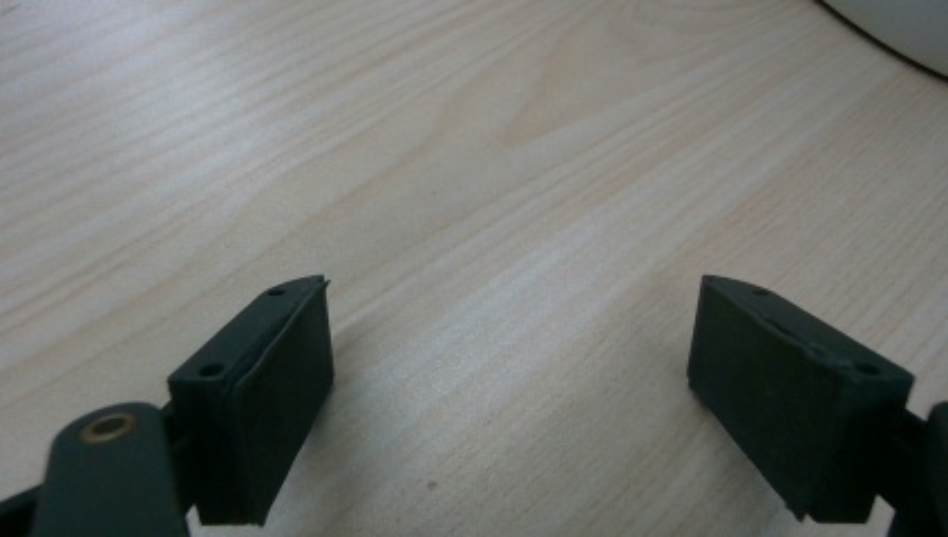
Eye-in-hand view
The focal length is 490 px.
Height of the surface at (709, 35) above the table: 0.000 m.
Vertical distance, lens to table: 0.106 m.
